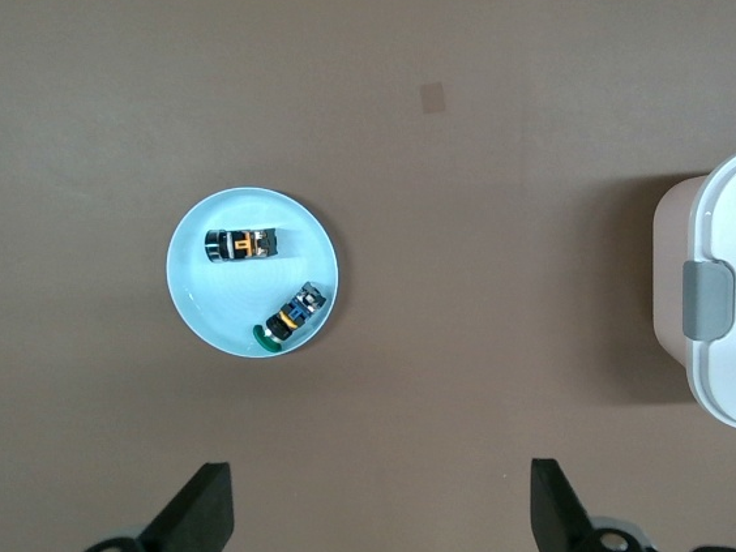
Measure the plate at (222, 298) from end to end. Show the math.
Physical size ≈ 18.4 cm
Opposite edges: (167, 272), (337, 272)
Size in the image = 337 − 167 = 170 px
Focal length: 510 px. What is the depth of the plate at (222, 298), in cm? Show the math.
Depth = focal length × physical size ÷ size in the image = 510 × 18.4 ÷ 170 = 55.2 cm
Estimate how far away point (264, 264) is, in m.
0.556
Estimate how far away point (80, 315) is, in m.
0.571
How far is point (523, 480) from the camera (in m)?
0.592
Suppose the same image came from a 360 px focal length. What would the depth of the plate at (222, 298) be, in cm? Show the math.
Depth = focal length × physical size ÷ size in the image = 360 × 18.4 ÷ 170 = 39.0 cm
